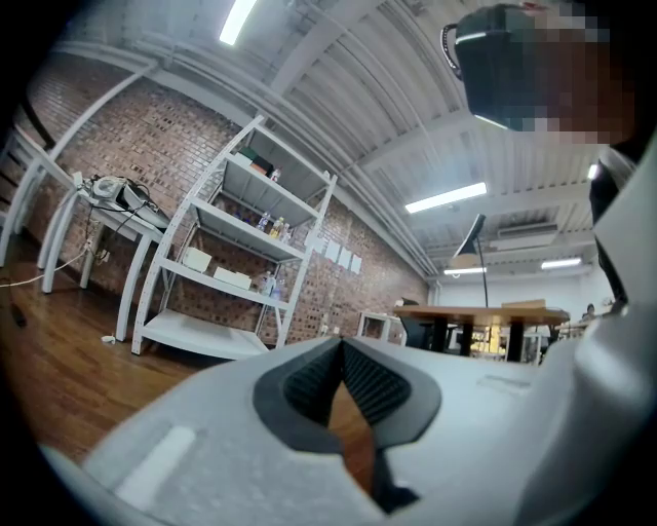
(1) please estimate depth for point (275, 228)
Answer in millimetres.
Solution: Close to 1120 mm.
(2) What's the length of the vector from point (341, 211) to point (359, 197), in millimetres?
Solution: Estimated: 520 mm.
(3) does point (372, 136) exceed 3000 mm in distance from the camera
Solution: nope
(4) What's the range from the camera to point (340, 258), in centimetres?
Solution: I'd say 222.9 cm.
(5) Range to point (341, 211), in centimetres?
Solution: Somewhere near 232.1 cm.
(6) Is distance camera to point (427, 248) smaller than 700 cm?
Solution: yep
